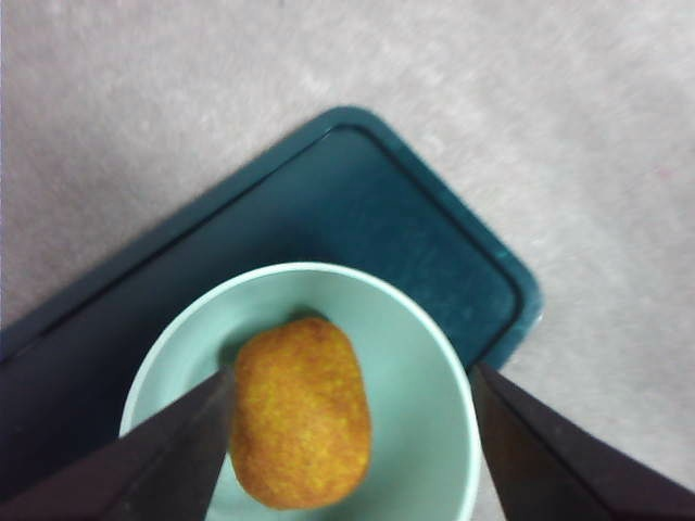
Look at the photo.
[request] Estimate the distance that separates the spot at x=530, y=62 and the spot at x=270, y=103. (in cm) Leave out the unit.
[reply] 18.2
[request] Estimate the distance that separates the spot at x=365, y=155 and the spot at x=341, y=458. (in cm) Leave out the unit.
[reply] 16.3
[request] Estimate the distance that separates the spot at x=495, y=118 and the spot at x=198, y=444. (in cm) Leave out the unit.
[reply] 27.5
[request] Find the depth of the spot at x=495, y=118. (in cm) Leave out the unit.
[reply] 31.2
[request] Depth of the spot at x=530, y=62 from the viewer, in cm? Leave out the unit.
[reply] 33.6
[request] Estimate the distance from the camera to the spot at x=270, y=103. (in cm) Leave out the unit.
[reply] 27.6
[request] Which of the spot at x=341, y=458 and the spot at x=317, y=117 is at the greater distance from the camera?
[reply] spot at x=317, y=117
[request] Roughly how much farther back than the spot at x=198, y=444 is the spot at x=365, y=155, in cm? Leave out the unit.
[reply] 17.7
